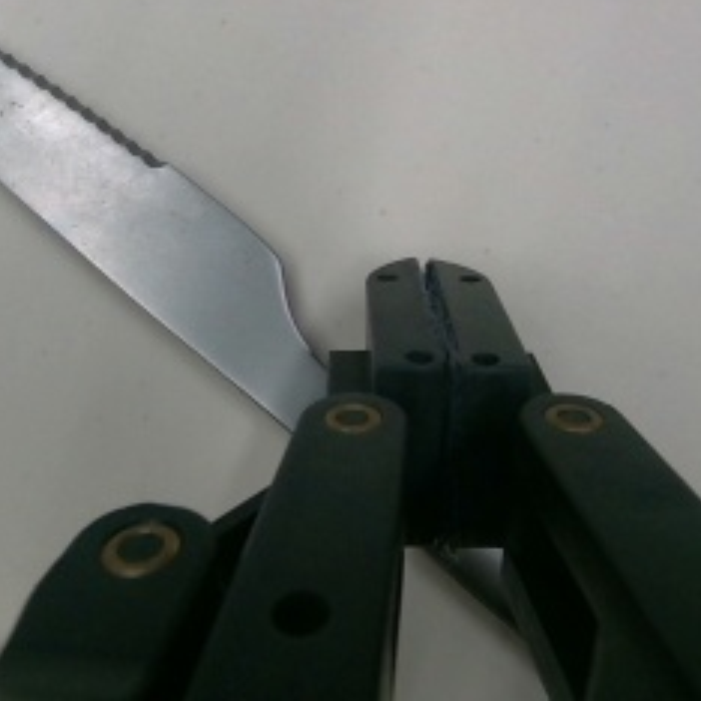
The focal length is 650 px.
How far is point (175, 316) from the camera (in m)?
0.11
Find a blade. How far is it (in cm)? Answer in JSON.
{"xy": [151, 229], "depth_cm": 11.0}
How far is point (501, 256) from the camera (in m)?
0.11
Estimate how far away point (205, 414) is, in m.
0.11
